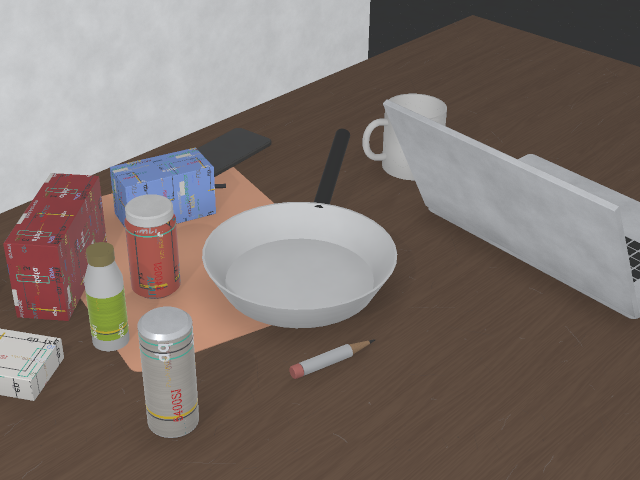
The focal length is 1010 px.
Prompt: What is the true 3D distance from the can seen at (169,371) to the point at (160,211), in mm?
Response: Somewhere around 257 millimeters.

Prompt: The can seen at (169,371) vs the box seen at (167,180): is the first one nearer the camera? True or false?
Response: true

Prompt: quick check: the point at (496,29) or the marker seen at (326,359) closer to cam?
Response: It's the marker seen at (326,359).

Prompt: Which has the larger depth value, the point at (613,346) or the point at (15,174)?
Response: That would be the point at (15,174).

